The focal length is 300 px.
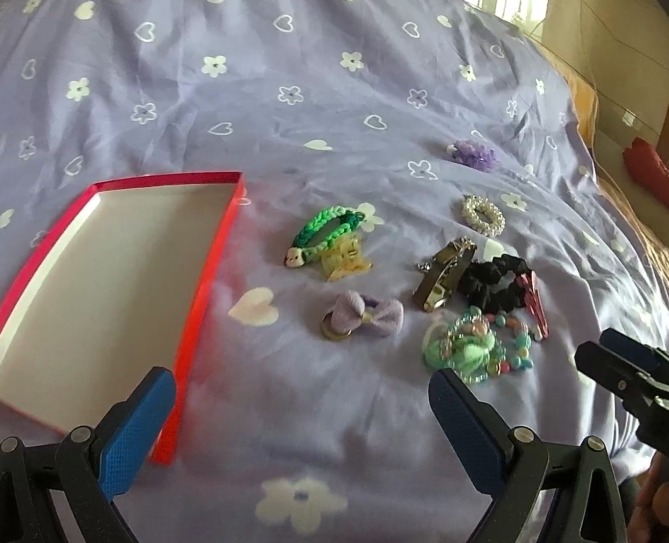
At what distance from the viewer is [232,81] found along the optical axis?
0.411 metres

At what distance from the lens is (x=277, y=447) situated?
0.147 metres

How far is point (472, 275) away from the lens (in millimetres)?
241

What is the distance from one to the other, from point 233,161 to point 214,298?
20.7 centimetres

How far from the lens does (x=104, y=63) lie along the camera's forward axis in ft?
0.960

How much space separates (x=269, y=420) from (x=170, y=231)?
0.211 m

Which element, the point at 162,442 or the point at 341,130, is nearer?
the point at 162,442

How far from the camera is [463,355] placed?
6.80 inches

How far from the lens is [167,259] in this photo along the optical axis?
243mm

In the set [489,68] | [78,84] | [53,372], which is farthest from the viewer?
[489,68]

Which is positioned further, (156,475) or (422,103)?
(422,103)

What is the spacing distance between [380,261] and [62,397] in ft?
0.931

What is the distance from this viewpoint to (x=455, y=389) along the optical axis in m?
0.092

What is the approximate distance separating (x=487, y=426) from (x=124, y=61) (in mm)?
586

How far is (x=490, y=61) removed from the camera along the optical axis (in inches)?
19.31

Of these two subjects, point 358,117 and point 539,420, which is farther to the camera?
point 358,117

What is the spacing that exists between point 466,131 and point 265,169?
0.434 m

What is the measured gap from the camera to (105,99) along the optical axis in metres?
0.324

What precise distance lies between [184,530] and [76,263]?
274 mm

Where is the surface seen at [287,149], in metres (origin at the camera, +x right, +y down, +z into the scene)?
(-0.059, -0.159, 0.369)

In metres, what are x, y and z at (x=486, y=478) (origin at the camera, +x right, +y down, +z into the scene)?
(0.044, 0.056, 0.061)

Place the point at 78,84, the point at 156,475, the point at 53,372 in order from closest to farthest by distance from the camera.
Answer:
the point at 156,475 → the point at 53,372 → the point at 78,84

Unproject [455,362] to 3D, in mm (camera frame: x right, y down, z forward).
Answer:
(79, 57, 178)
